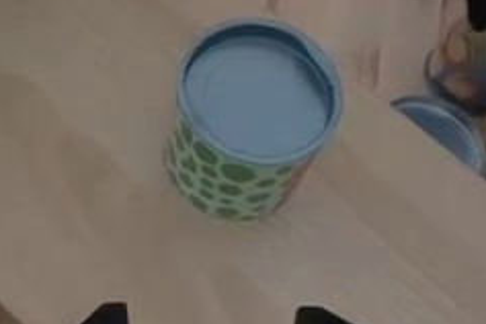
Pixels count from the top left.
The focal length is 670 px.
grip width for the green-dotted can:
2.3 inches
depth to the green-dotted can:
9.9 inches
